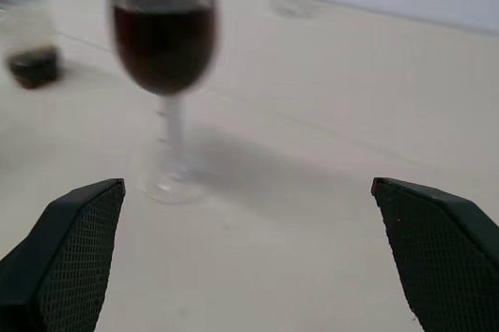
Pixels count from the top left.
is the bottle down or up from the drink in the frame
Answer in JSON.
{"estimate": "up"}

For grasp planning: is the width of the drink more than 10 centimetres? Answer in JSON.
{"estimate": false}

